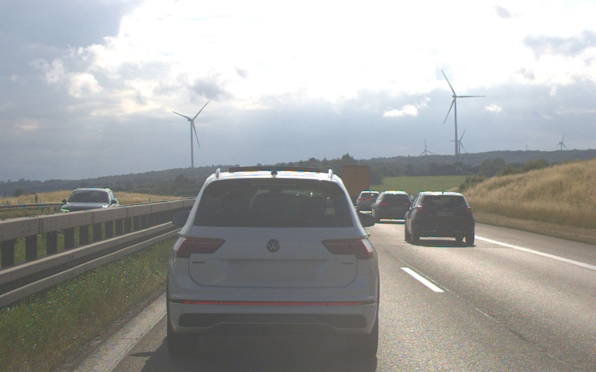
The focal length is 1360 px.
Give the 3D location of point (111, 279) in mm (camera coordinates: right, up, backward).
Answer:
(-2214, -1108, -16167)

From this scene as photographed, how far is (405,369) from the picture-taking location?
11.2 metres

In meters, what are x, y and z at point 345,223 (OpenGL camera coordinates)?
(0.38, -0.30, -10.83)

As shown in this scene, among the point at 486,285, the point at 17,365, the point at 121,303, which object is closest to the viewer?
the point at 17,365

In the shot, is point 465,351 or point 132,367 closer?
point 132,367

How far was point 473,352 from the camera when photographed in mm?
12458

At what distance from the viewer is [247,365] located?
11053 mm

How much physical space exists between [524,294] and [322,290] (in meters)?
9.14

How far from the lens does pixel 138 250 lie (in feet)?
67.6

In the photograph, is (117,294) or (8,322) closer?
(8,322)

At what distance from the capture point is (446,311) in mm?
16771

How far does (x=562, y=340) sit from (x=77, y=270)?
5345mm

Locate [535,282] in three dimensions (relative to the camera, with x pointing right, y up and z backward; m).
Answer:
(3.89, -1.56, -22.21)

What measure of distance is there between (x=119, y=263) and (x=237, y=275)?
821 centimetres

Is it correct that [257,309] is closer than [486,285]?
Yes

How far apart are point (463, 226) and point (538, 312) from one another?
812 inches

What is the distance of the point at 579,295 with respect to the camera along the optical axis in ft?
63.5

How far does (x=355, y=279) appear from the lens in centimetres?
1080

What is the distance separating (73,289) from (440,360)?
4.42 meters

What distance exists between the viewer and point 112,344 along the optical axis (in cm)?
1294

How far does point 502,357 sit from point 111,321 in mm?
4567

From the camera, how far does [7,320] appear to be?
449 inches

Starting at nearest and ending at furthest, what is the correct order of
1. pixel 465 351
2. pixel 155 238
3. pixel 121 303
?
pixel 465 351 → pixel 121 303 → pixel 155 238
